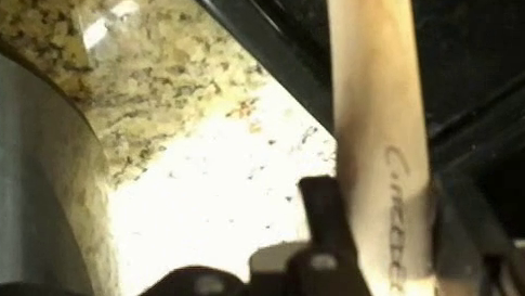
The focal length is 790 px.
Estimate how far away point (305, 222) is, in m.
0.149
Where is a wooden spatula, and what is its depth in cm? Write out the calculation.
Location: (376, 56)
Edges: (331, 65), (416, 56)
Size in the image = √((416 - 331)² + (65 - 56)²) = 85 px
Physical size ≈ 1.7 cm
Distance from the camera = focal length · physical size / size in the image = 790 · 1.7 / 85 = 15.8 cm
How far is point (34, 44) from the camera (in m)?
0.369
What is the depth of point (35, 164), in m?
0.298
